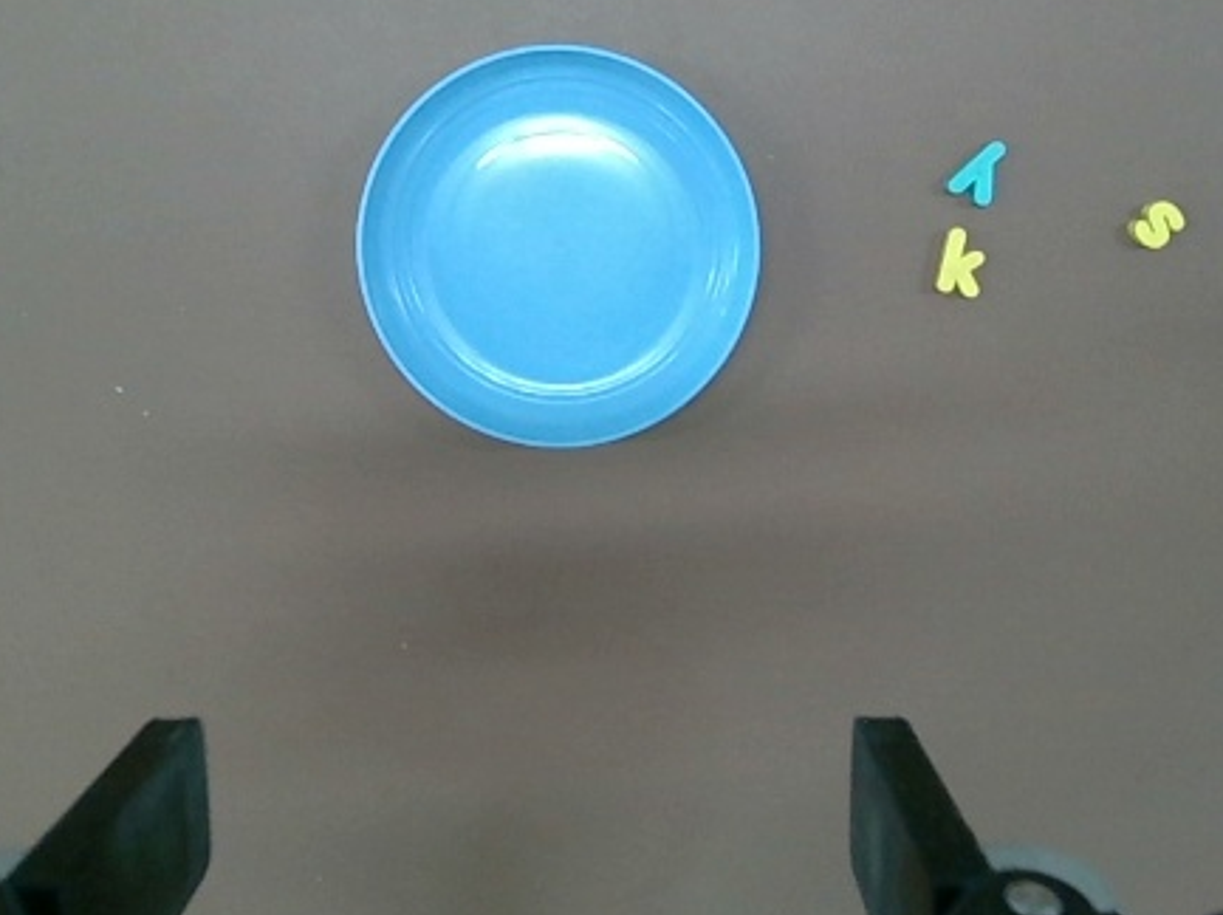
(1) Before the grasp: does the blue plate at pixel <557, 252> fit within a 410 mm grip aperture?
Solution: Yes
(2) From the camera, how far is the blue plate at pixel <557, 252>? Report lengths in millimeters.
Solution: 555
